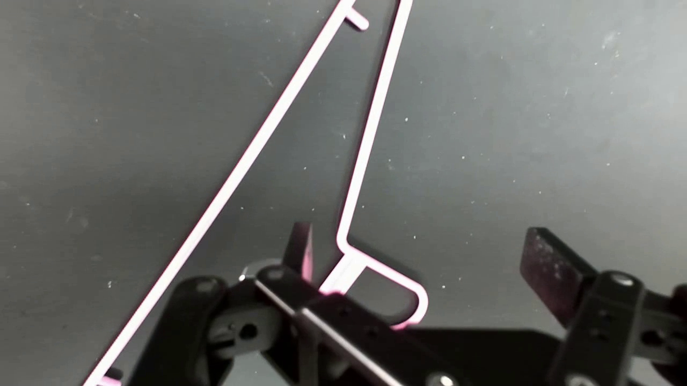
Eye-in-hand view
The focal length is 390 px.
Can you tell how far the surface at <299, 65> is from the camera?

244 millimetres

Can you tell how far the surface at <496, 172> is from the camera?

307 millimetres

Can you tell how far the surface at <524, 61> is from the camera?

278 millimetres

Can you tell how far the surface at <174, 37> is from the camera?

223 millimetres

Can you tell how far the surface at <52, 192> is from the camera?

238 millimetres

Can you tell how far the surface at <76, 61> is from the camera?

217 millimetres

